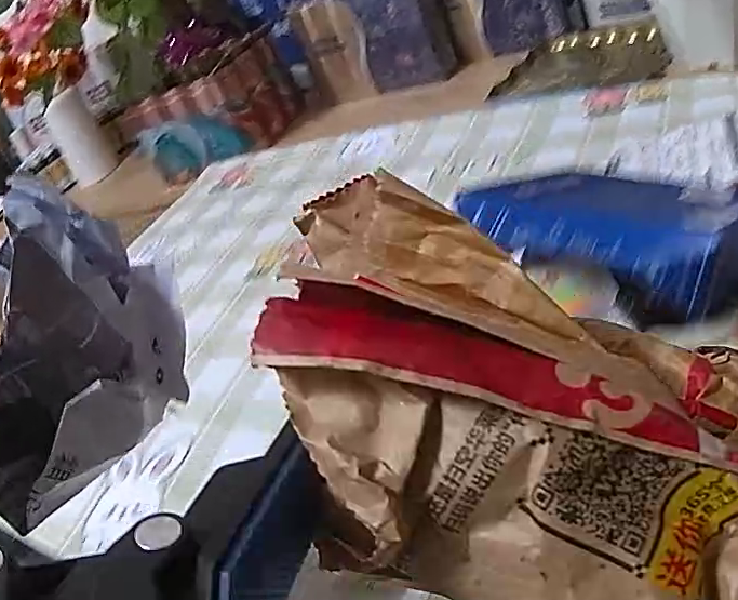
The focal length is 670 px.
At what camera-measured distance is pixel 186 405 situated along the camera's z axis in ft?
1.481

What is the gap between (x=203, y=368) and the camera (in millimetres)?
481

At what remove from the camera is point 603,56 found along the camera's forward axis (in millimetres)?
726

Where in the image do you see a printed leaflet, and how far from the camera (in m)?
[730,142], 0.383 m

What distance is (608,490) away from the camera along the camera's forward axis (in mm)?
98

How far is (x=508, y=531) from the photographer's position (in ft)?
0.324

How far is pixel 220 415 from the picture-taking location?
1.401 feet

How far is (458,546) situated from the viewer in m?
0.101

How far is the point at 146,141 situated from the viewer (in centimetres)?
96.5

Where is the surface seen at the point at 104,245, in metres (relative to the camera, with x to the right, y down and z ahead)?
(-0.091, -0.016, 0.213)

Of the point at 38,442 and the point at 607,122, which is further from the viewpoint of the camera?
the point at 607,122

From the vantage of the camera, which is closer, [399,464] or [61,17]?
[399,464]

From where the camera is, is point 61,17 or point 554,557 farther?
point 61,17

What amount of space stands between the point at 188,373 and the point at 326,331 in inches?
15.66

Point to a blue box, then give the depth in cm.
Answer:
(622,239), 26.5 cm

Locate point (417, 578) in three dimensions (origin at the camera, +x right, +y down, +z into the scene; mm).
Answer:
(6, 46, 103)

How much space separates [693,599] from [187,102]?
2.998ft

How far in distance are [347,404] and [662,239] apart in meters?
0.197

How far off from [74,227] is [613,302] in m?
0.245
